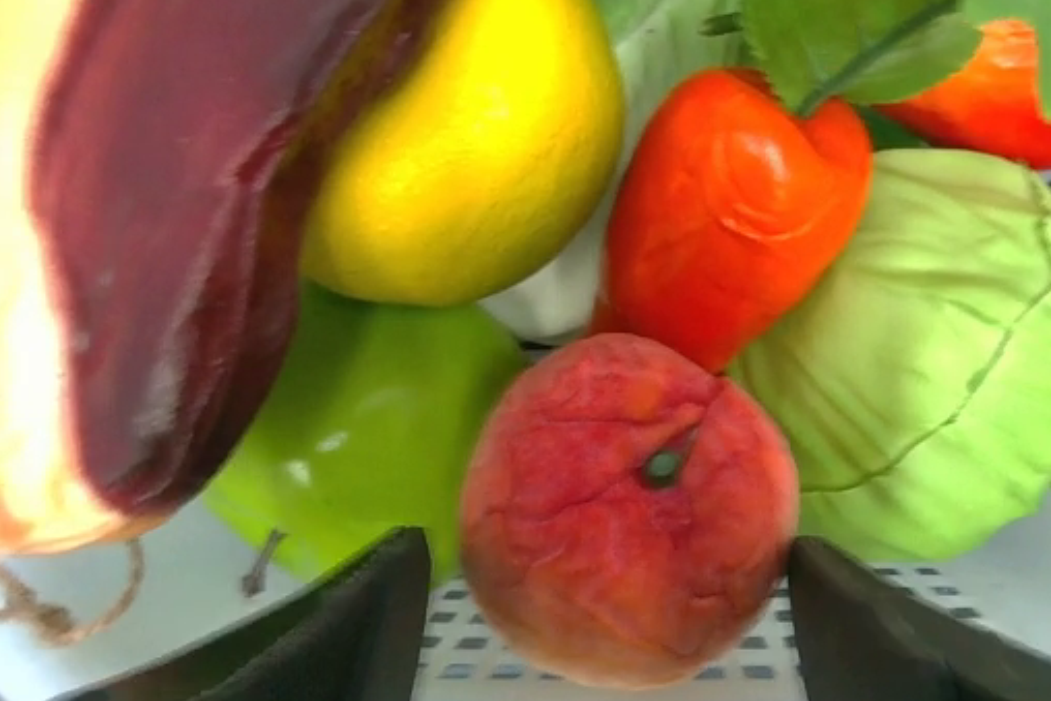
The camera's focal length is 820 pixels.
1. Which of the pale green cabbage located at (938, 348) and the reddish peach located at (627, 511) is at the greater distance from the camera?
the pale green cabbage
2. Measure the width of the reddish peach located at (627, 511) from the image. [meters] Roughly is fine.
0.06 m
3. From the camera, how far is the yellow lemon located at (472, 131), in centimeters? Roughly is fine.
13 cm
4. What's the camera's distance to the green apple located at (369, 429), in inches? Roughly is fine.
6 in
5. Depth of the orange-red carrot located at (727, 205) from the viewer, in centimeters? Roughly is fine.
14 cm
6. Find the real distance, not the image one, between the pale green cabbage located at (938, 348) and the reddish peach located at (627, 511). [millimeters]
70 mm
